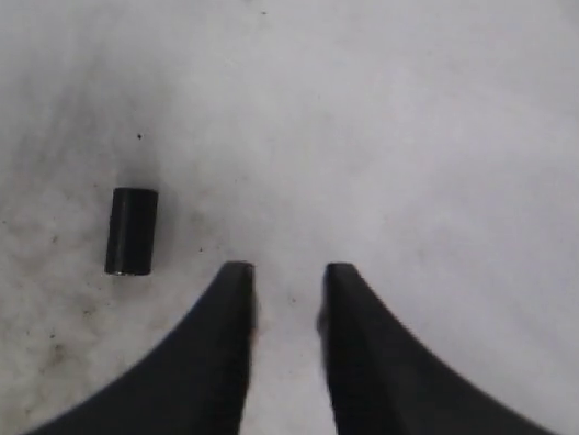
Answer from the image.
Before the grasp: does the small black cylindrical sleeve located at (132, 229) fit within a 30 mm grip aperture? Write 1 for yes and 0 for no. 1
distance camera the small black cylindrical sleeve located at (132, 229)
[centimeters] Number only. 21.2
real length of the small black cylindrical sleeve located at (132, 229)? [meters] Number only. 0.034
